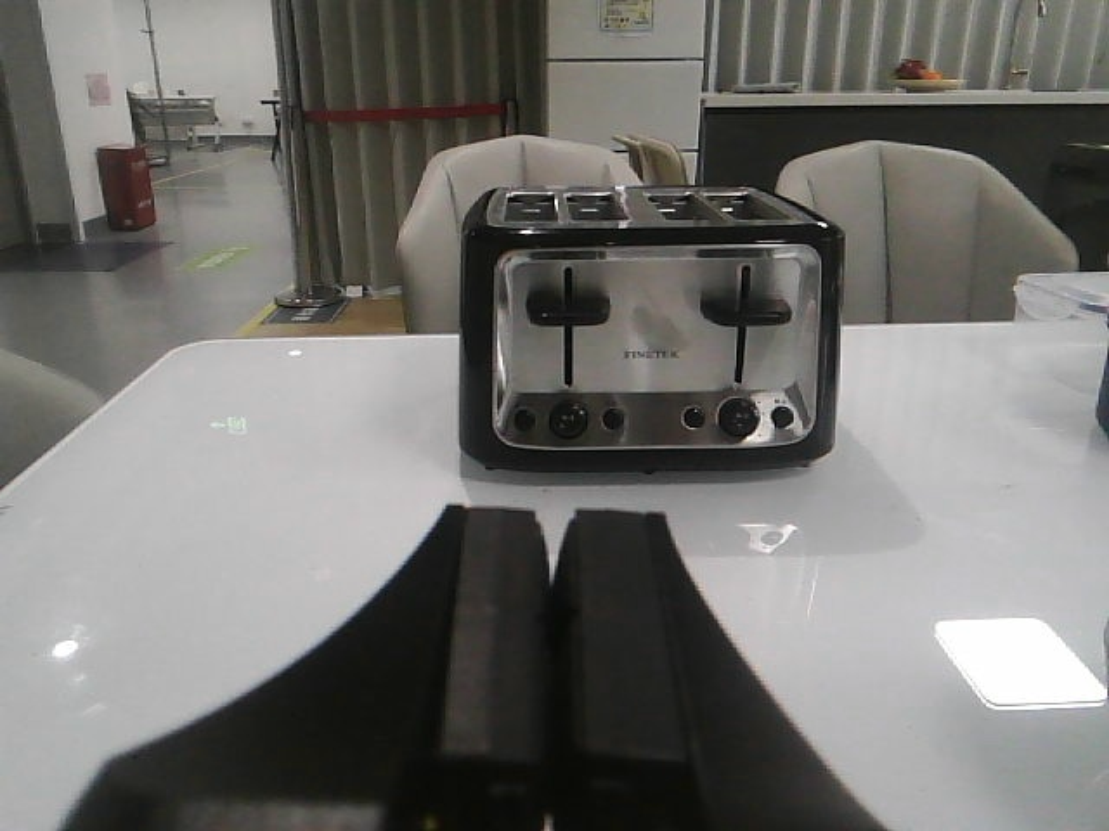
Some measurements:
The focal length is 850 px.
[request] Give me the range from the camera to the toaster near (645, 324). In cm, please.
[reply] Roughly 56.2 cm.
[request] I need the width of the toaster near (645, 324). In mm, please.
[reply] Approximately 254 mm.
